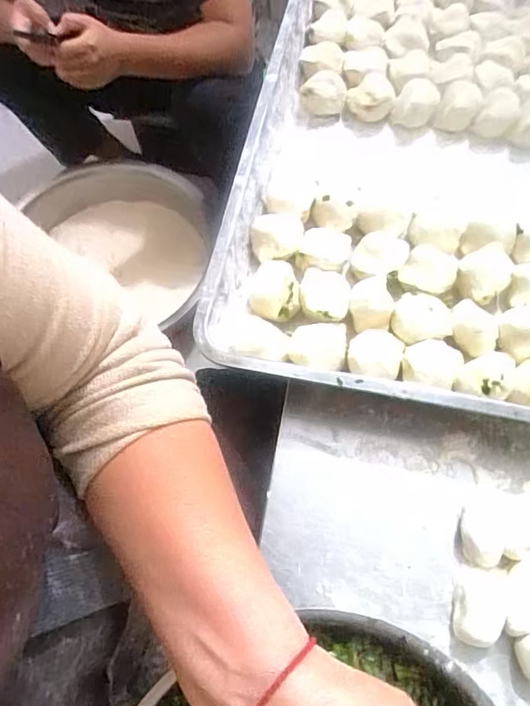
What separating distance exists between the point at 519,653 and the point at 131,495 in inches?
12.14

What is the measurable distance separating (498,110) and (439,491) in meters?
0.42

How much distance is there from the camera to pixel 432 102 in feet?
1.93

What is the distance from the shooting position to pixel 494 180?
1.769ft

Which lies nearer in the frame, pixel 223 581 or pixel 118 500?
pixel 223 581

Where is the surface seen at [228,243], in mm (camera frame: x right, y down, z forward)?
(-31, -94, 481)

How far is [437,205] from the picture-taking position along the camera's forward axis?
513mm

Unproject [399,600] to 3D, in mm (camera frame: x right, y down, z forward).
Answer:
(105, 194, 371)

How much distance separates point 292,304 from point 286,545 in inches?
8.27

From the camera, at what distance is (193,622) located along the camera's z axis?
221mm

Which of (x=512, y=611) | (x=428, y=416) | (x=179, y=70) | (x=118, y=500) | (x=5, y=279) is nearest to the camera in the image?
(x=5, y=279)

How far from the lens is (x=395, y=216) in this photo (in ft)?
1.64

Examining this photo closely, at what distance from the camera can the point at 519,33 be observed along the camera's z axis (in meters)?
0.63

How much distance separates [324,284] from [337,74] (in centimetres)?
26.9

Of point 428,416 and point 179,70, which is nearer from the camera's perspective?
point 428,416

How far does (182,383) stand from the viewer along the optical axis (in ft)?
0.97

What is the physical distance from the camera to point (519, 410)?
1.263 feet

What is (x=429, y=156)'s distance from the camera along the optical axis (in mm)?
563

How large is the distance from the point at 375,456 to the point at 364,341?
0.10 m

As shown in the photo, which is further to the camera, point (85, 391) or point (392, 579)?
point (392, 579)

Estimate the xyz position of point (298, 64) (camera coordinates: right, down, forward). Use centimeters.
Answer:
(4.1, -31.9, 63.1)

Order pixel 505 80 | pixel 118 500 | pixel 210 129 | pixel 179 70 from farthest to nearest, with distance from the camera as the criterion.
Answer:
pixel 210 129, pixel 179 70, pixel 505 80, pixel 118 500

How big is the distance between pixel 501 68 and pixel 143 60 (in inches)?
27.37
